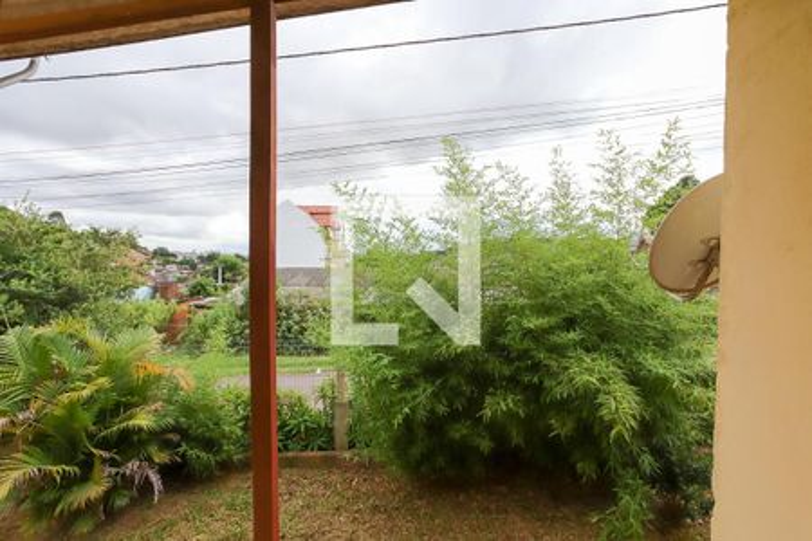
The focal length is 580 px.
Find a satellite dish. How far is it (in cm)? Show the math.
Position in the image: (690, 242)
Opposite edges: (675, 294), (711, 179)
Size in the image = √((711 - 675)² + (294 - 179)²) = 121 px
True size ≈ 60.0 cm
Distance = focal length × true size / size in the image = 580 × 60.0 / 121 = 287.6 cm
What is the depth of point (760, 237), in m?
2.246
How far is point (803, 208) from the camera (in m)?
2.094
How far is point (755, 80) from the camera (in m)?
2.274
